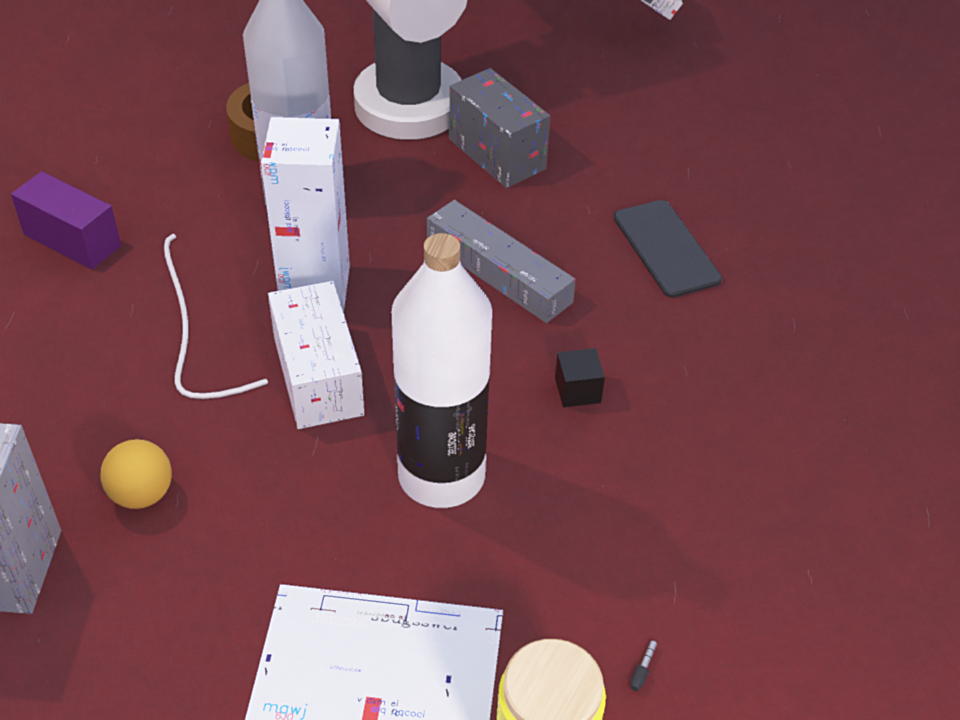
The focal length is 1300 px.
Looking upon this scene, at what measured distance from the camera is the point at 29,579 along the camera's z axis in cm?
117.7

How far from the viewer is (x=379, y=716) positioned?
1130 millimetres

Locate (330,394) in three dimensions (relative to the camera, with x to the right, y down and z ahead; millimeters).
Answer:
(-152, 35, 1317)

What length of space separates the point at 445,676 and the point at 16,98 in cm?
101.4

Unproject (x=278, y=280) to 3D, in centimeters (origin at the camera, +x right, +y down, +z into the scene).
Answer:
(-22.1, -8.7, 142.2)

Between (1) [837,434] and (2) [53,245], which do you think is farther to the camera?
(2) [53,245]

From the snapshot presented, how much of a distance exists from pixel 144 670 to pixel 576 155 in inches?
33.27

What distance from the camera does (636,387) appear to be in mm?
1392

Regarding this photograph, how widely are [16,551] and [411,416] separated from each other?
1.206 ft

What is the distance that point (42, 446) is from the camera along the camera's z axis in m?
1.320

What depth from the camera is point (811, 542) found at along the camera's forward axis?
1.263 m

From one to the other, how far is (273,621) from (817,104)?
3.359 ft

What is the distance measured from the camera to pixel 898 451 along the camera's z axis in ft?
4.400

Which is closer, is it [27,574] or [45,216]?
[27,574]

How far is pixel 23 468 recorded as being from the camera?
1.144 metres

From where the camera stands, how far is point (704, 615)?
47.46 inches

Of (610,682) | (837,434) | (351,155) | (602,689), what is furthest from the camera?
(351,155)
